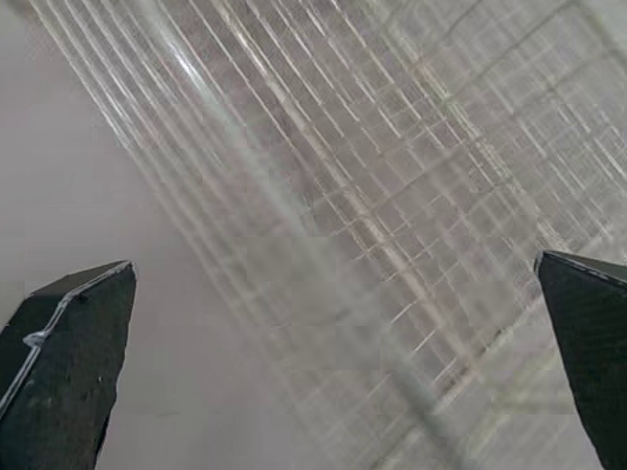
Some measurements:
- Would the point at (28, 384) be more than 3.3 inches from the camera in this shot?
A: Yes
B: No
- B
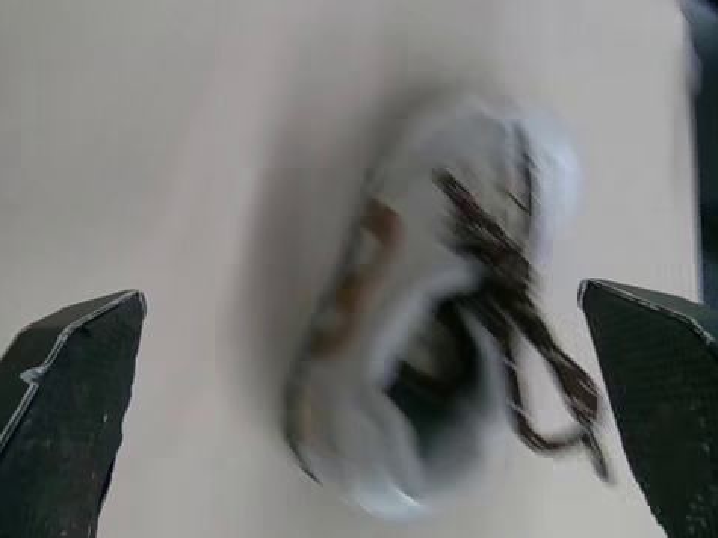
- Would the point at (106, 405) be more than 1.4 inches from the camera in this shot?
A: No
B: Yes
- B
